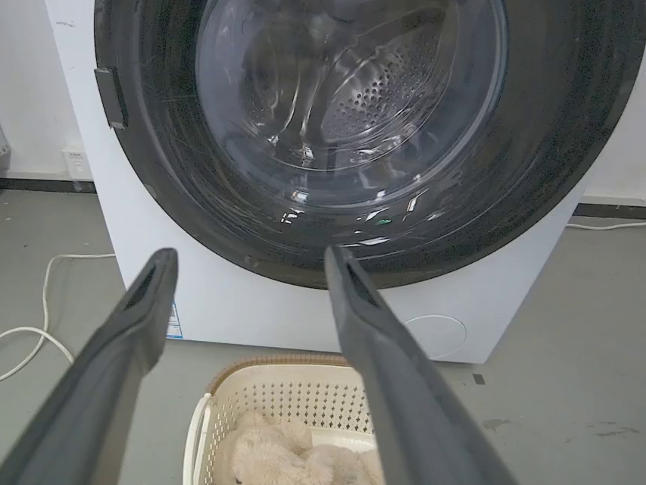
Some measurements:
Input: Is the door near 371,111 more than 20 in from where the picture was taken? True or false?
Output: false
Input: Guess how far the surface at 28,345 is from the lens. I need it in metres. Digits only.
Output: 0.620
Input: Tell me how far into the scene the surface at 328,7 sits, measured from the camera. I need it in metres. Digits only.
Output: 0.365
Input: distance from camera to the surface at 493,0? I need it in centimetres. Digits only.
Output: 35.7
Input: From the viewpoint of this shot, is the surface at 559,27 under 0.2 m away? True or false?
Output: false
